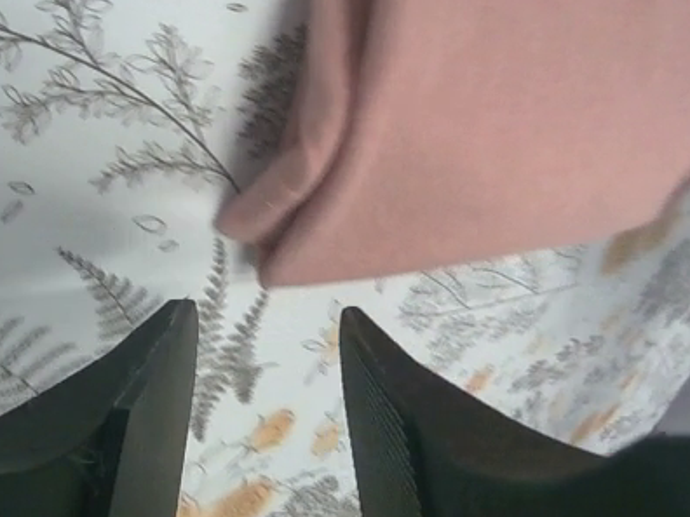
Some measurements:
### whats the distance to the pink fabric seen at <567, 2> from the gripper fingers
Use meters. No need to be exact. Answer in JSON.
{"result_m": 0.11}

